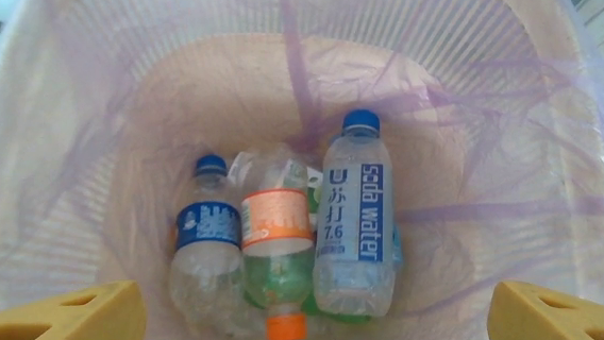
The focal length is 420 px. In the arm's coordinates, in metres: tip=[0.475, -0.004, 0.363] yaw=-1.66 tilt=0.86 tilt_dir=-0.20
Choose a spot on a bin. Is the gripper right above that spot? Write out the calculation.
Bin: at (433, 157)
Going straight down, the gripper lands at: (278, 313)
Error right in the picture ≈ 0.110 m
Error up in the picture ≈ 0.108 m
Picture right, in the arm's axes = (cos(yaw), sin(yaw)) = (cos(-1.66), sin(-1.66)) = (-0.089, -0.996)
Picture up, in the arm's axes = (-sin(yaw), cos(yaw)) = (0.996, -0.089)
Move = error right × picture right + error up × picture up = 0.110 × (-0.089, -0.996) + 0.108 × (0.996, -0.089) = (0.098, -0.119) m
Goal = tip + move = (0.475, -0.004) + (0.098, -0.119) = (0.573, -0.123) m
Distance to move = √(0.098² + (-0.119)²) = 0.154 m
Lined up (within 0.02 m)? 0.154 ≥ 0.02, so no
